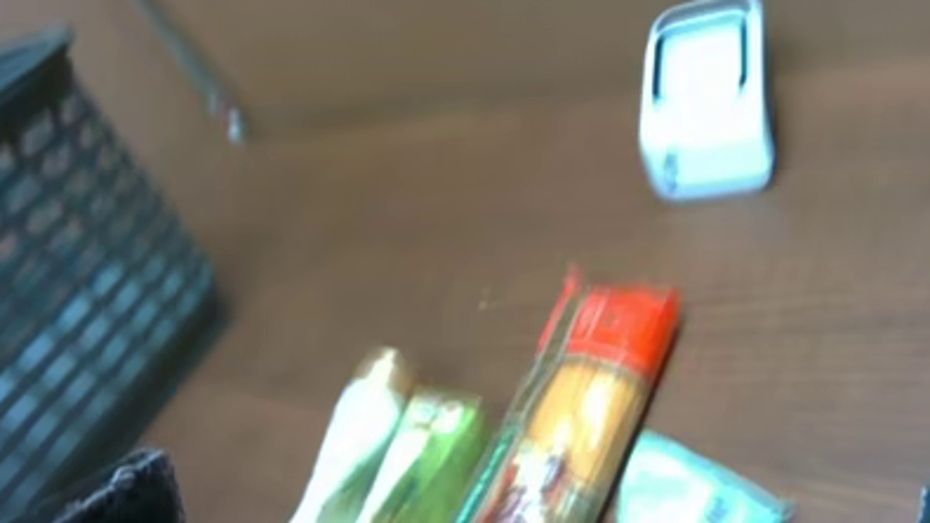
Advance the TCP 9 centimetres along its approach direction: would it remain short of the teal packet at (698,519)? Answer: yes
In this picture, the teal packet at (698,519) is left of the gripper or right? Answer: right
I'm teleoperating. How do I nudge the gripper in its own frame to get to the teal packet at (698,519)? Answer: 6.9 centimetres to the right, 20.4 centimetres down, 19.1 centimetres forward
